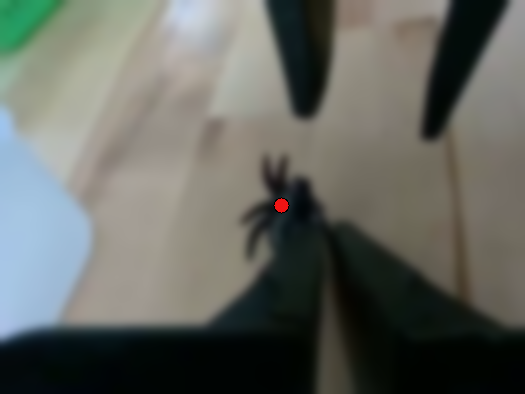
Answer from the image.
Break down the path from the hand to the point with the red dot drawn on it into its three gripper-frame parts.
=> left: 0.5 inches / up: 0.2 inches / forward: 0.3 inches
